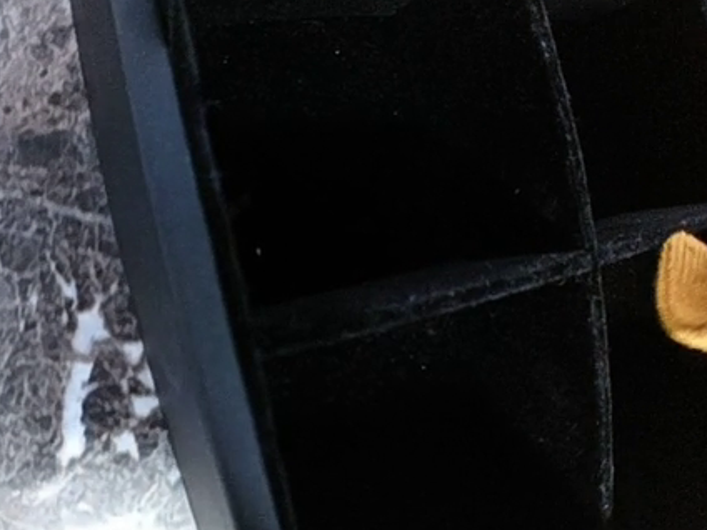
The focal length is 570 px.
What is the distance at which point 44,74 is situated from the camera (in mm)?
117

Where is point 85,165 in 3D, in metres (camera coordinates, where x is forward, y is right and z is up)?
(0.122, -0.062, 0.024)

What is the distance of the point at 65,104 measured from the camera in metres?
0.119

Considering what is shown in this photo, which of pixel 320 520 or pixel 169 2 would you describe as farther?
pixel 320 520

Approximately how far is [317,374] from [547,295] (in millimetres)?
58

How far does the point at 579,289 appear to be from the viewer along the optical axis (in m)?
0.117

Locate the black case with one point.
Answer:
(134, 225)

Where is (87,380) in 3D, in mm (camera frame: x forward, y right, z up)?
(122, -62, -27)

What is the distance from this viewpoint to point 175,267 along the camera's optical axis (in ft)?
0.208

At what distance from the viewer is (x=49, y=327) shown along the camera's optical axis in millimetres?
118

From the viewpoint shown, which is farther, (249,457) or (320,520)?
(320,520)

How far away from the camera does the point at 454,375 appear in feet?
0.497

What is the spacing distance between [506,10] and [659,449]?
12.3cm

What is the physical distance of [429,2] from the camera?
0.130m

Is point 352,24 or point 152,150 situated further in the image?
point 352,24

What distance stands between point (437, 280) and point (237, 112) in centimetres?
6.2

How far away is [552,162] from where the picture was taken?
0.377ft

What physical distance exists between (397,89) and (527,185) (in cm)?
4.5
